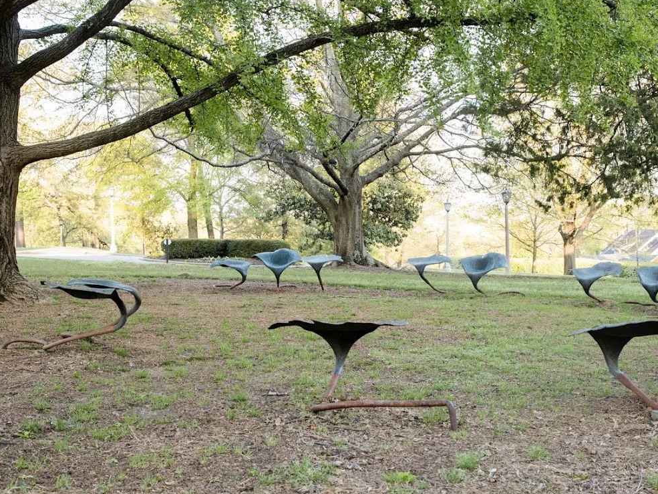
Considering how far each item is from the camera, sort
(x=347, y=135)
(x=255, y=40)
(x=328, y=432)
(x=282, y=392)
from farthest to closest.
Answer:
(x=347, y=135) > (x=255, y=40) > (x=282, y=392) > (x=328, y=432)

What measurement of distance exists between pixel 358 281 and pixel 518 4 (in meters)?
8.94

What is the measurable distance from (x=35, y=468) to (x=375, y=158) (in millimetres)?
21869

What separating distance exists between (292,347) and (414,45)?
4.66m

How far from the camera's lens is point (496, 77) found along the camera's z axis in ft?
28.1

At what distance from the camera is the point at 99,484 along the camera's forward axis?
340 cm

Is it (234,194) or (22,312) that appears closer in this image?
(22,312)

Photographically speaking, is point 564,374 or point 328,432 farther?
point 564,374

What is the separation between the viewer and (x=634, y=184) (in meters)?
15.2

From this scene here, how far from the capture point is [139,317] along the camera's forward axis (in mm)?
8920

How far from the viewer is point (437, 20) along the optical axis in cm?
813

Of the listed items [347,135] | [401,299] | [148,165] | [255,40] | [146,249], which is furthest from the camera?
[146,249]

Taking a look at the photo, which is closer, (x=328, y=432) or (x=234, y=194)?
(x=328, y=432)

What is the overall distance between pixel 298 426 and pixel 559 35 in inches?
196

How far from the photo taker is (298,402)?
4.92m

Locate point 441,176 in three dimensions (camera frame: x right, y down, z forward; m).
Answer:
(4.17, -2.62, 25.25)

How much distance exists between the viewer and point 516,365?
20.7 feet

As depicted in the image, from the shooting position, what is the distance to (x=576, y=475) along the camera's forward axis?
3.54 meters

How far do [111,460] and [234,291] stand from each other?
923cm

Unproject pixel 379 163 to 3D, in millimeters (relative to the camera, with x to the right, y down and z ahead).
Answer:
(1853, -3091, 25263)

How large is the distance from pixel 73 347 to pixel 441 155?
15.6 m

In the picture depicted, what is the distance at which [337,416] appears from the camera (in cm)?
457

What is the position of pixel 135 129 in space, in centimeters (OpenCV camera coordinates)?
(-260, -159, 922)
